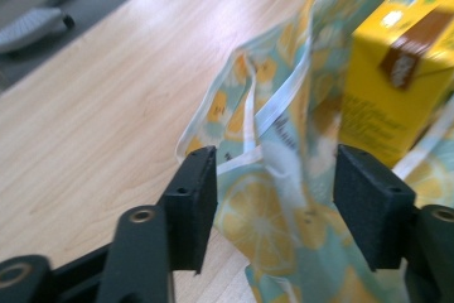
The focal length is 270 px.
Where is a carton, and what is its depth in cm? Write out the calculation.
Position in the image: (416, 41)
Edges: (358, 28), (448, 88)
Apparent size = √((448 - 358)² + (88 - 28)²) = 108 px
True size ≈ 4.3 cm
Distance from the camera = focal length × true size / apparent size = 270 × 4.3 / 108 = 10.8 cm
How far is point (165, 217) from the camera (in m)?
0.073
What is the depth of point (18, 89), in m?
0.323
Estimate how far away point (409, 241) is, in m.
0.071
